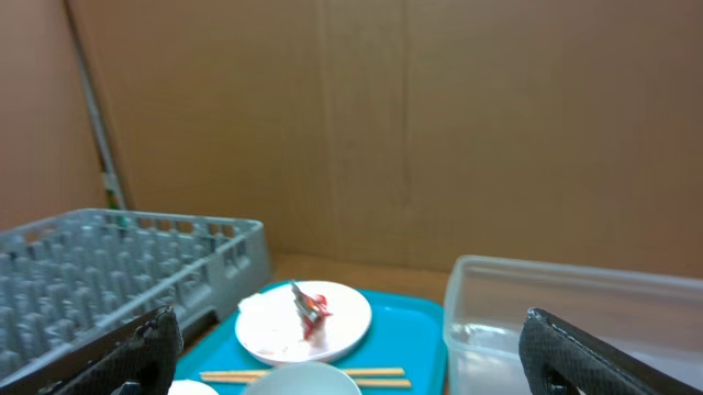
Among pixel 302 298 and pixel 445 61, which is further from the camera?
pixel 445 61

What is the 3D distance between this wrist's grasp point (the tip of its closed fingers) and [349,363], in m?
0.374

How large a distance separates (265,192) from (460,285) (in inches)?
18.18

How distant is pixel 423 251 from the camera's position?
65.1 centimetres

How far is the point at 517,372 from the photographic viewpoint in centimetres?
29.5

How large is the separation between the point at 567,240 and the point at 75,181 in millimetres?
1157

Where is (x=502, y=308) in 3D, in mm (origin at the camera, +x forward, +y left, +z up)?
(470, -204, -150)

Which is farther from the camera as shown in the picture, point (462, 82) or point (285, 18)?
point (285, 18)

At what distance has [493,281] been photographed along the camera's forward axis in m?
0.459

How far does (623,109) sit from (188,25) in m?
0.761

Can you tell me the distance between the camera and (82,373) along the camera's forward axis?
6.2 cm

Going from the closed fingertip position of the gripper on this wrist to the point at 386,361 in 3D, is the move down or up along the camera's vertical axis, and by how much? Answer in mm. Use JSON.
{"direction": "down", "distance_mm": 167}

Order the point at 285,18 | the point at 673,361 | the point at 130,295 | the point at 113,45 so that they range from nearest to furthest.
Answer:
the point at 673,361, the point at 130,295, the point at 285,18, the point at 113,45

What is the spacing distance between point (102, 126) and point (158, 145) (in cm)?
20.3

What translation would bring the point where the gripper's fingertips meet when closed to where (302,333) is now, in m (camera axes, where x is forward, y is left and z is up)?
(0.345, 0.056, -0.135)

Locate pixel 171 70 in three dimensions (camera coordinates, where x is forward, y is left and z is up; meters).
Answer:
(0.757, 0.377, 0.268)

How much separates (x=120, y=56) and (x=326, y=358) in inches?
31.76

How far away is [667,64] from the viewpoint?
445mm

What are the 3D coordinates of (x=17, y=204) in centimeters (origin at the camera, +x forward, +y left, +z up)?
(83.6, 78.4, -2.1)

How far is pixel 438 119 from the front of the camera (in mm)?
574

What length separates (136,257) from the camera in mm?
689

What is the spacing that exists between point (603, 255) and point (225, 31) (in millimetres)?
754

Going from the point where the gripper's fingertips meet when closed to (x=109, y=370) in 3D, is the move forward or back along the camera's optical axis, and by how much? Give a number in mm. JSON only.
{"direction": "back", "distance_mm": 26}

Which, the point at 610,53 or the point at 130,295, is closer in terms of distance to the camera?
the point at 610,53

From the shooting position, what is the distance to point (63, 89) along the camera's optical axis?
0.917 meters

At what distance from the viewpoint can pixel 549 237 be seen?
22.08 inches

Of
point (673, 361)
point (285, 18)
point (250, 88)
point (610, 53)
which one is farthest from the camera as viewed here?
point (250, 88)
